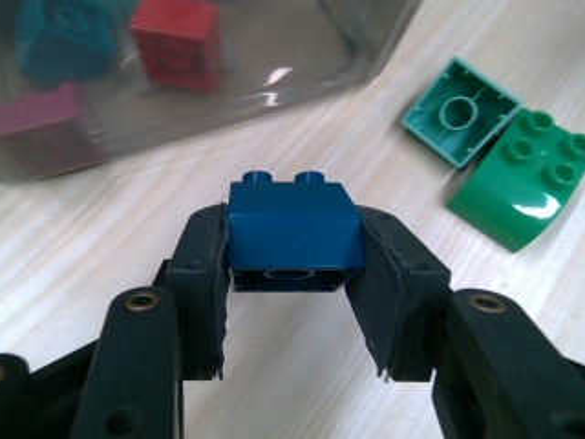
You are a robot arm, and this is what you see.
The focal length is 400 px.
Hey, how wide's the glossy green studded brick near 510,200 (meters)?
0.032 m.
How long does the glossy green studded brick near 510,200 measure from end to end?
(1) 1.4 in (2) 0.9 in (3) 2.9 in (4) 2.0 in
(4)
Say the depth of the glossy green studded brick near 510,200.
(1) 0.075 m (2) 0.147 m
(2)
